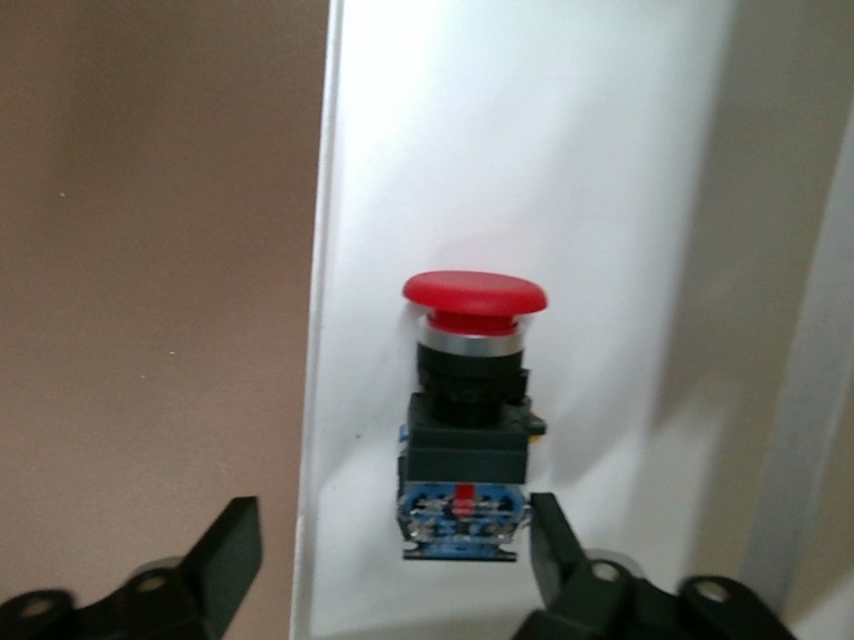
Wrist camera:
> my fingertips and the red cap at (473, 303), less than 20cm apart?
yes
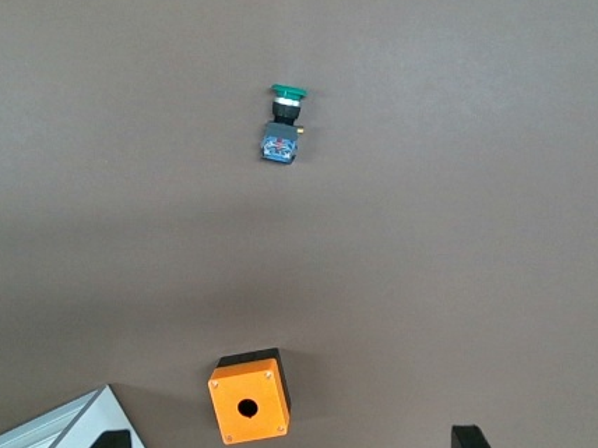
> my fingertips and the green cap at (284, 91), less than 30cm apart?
no
